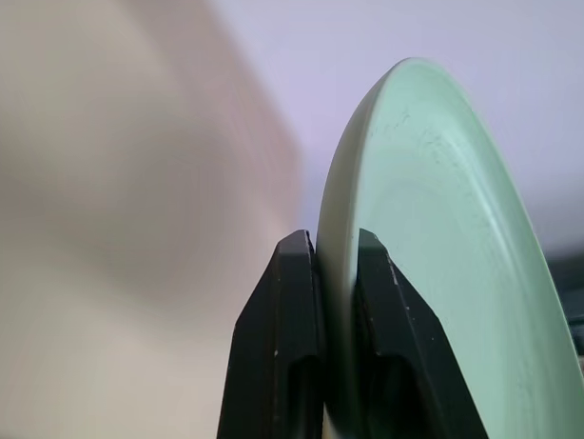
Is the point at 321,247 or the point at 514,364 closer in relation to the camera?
the point at 321,247

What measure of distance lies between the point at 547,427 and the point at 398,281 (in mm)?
180

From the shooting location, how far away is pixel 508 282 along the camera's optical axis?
8.35 inches

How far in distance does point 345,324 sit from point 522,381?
0.175 meters

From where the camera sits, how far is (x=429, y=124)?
6.57 inches

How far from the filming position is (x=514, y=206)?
220 mm

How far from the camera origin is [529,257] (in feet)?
0.716

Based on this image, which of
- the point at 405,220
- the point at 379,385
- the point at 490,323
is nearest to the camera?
the point at 379,385

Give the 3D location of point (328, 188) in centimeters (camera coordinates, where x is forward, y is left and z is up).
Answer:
(8.8, -0.9, 0.7)

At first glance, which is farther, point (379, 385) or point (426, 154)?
point (426, 154)

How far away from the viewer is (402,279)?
0.072m

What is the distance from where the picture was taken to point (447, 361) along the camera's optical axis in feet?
0.204

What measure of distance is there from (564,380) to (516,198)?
101mm

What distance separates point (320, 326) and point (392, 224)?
0.271ft

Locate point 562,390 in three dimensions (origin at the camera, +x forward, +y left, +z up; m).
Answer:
(0.199, -0.143, -0.091)

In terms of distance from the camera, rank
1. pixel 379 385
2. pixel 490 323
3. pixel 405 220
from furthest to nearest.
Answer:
pixel 490 323
pixel 405 220
pixel 379 385

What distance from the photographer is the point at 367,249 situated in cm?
7.6

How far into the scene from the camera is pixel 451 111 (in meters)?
0.176

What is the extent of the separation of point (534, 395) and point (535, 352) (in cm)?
2.3

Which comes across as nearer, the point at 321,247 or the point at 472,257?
the point at 321,247

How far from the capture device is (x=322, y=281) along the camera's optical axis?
0.075 meters

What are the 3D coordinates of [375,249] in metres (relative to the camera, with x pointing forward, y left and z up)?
(0.076, -0.017, -0.006)
